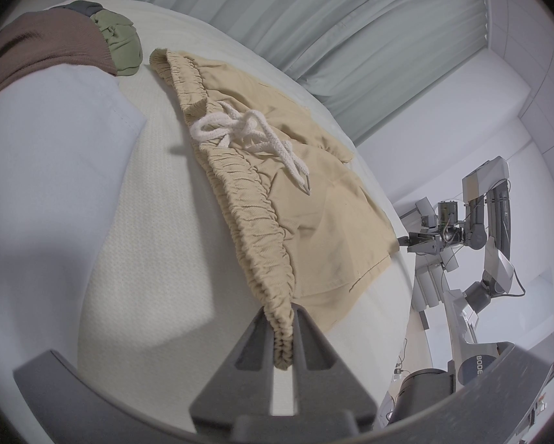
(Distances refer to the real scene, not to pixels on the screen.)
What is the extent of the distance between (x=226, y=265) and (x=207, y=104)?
0.126 meters

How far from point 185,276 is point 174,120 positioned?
0.129 m

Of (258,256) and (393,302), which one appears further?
(393,302)

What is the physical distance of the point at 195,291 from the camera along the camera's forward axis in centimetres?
7.7

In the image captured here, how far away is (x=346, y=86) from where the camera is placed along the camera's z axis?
1177 mm

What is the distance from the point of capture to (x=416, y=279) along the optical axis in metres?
1.793

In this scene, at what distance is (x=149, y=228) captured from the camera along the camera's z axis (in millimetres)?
76

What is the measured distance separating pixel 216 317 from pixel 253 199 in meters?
0.071

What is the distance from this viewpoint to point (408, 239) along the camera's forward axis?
37.4 centimetres

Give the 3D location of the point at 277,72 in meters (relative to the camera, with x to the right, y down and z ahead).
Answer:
(-0.001, -0.778, 0.699)

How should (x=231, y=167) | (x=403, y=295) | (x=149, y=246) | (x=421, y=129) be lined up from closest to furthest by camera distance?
(x=149, y=246), (x=231, y=167), (x=403, y=295), (x=421, y=129)

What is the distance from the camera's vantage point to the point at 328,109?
1.419 metres

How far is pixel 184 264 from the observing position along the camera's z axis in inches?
3.17

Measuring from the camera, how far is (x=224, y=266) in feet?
0.313

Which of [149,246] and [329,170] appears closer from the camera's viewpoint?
[149,246]

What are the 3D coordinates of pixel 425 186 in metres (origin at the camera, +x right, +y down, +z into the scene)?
(2.049, -0.485, 1.820)

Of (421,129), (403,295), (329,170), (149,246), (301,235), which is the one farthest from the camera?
(421,129)

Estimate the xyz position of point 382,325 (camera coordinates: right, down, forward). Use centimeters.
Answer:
(14.9, 14.7, 19.1)

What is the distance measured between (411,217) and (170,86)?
8.927ft

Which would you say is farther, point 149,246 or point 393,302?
point 393,302

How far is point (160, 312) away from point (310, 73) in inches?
62.59

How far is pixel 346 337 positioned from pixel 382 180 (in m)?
2.238

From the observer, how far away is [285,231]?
0.113 meters
